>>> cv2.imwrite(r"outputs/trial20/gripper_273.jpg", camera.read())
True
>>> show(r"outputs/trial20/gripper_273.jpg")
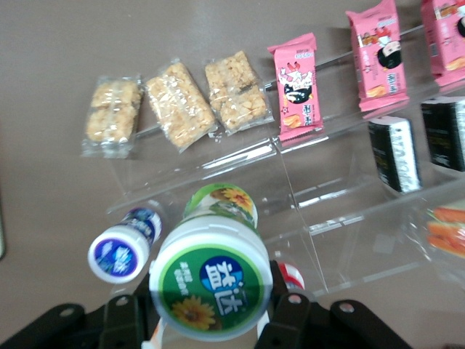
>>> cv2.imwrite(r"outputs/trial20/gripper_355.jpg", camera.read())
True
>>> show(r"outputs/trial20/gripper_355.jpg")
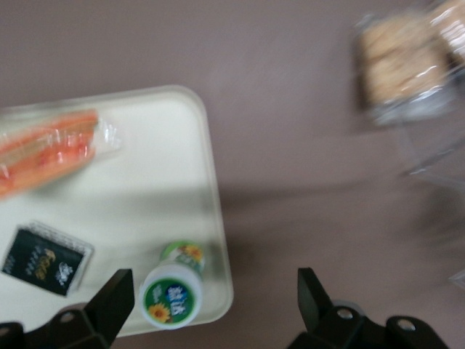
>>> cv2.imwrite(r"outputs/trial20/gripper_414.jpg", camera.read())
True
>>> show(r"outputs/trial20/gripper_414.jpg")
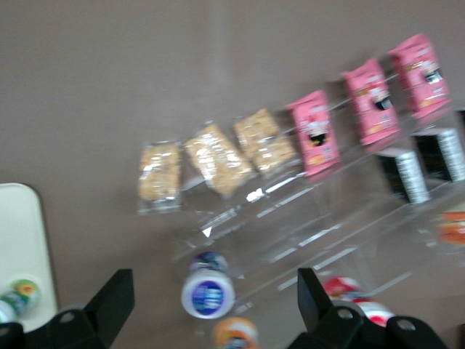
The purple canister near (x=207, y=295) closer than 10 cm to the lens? no
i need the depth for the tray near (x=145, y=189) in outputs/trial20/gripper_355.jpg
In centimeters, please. 31.4
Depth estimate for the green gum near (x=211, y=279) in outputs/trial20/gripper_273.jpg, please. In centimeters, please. 11.9
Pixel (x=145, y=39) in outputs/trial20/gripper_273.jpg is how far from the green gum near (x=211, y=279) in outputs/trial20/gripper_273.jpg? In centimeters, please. 38.4
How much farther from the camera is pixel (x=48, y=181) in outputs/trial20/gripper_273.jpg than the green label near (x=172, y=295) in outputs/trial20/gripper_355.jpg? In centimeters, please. 22.7
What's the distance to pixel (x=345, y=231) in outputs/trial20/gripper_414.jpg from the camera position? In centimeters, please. 52.3
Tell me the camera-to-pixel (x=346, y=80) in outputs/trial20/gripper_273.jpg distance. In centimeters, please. 39.9
